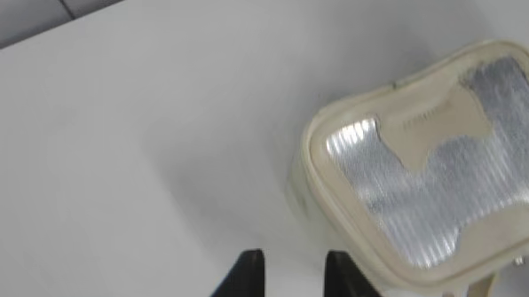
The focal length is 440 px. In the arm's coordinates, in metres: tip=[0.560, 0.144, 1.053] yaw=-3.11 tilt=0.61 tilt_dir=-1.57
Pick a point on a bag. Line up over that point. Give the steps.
Bag: at (435, 159)
Going straight down, the gripper lands at: (280, 273)
Gap right in the picture ≈ 0.099 m
Gap up in the picture ≈ 0.074 m
Picture right, in the arm's axes = (cos(yaw), sin(yaw)) = (cos(-3.11), sin(-3.11)) = (-1.000, -0.032)
Picture up, in the arm's axes = (-sin(yaw), cos(yaw)) = (0.032, -1.000)
Move = gap right · picture right + gap up · picture up = 0.099 · (-1.000, -0.032) + 0.074 · (0.032, -1.000) = (-0.097, -0.077) m
Target = tip + move = (0.560, 0.144) + (-0.097, -0.077) = (0.463, 0.067) m
Length of the move = √((-0.097)² + (-0.077)²) = 0.124 m
Already lined up (within 0.02 m)? 0.124 ≥ 0.02, so no
